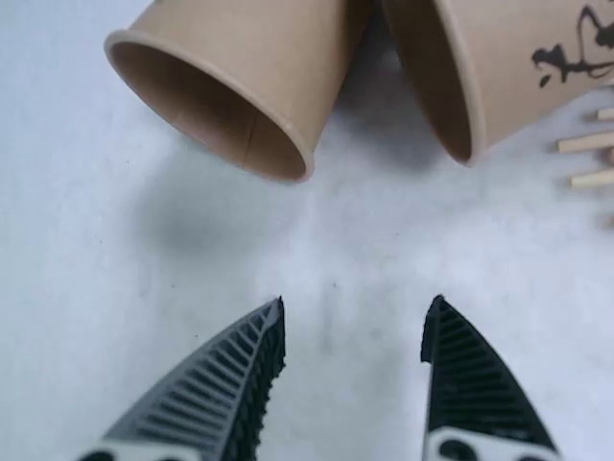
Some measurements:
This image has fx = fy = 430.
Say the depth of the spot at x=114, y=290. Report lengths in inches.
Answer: 7.5 in
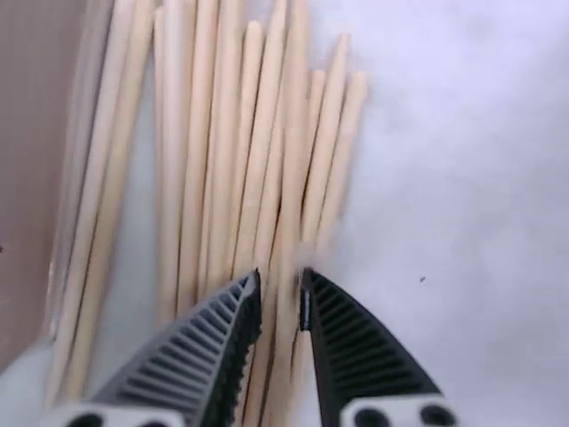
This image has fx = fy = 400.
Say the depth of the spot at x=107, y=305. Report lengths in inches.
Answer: 6.0 in
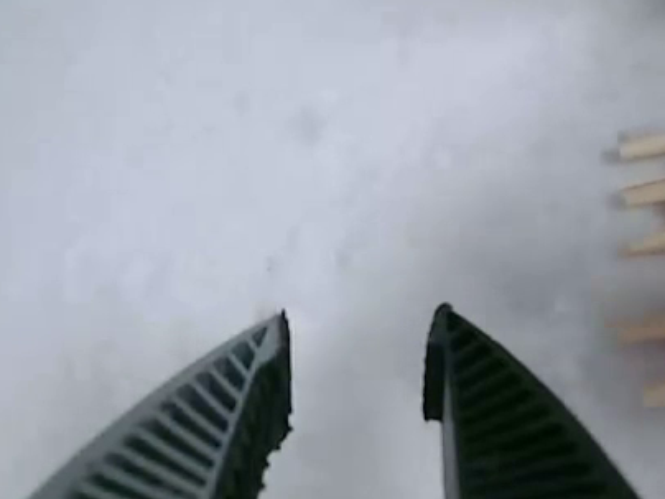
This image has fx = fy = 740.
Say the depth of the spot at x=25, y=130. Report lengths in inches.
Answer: 10.3 in
